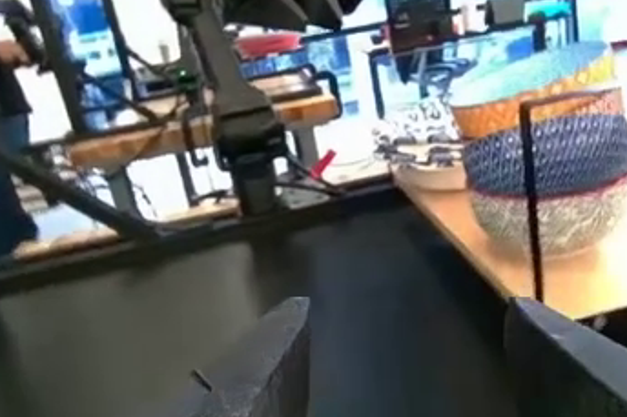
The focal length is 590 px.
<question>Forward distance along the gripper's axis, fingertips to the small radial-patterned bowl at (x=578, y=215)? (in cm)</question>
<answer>Still 29.5 cm.</answer>
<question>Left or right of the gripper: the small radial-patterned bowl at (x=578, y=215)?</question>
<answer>That's right.</answer>
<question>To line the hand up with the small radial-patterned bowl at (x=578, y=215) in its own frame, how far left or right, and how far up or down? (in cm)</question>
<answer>Shift 13.9 cm to the right and 7.9 cm down.</answer>
